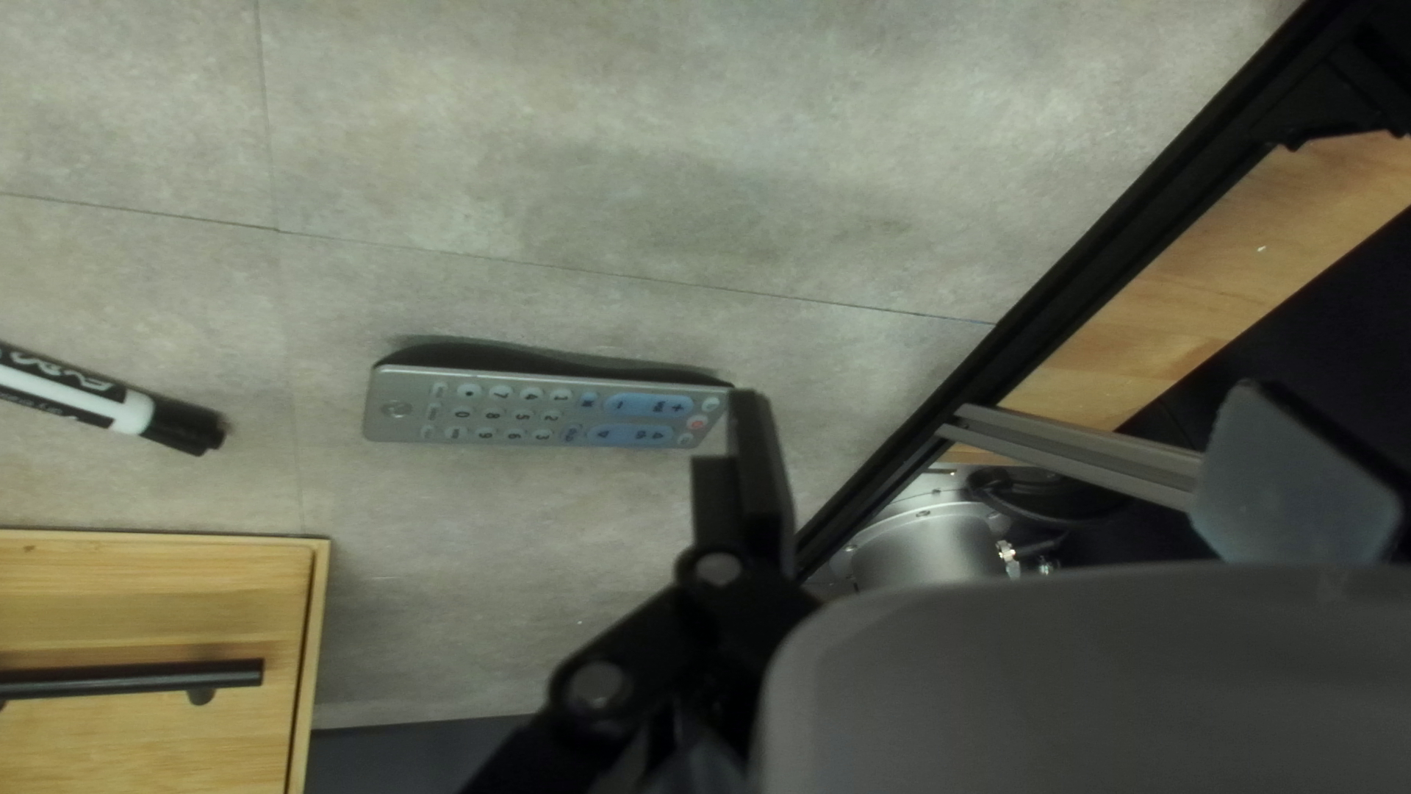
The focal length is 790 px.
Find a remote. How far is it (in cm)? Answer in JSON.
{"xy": [458, 392], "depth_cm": 30.3}
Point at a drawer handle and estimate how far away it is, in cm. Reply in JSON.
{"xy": [198, 676], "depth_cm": 34.7}
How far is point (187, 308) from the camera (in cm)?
28.2
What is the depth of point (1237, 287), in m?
0.38
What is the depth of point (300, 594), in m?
0.41
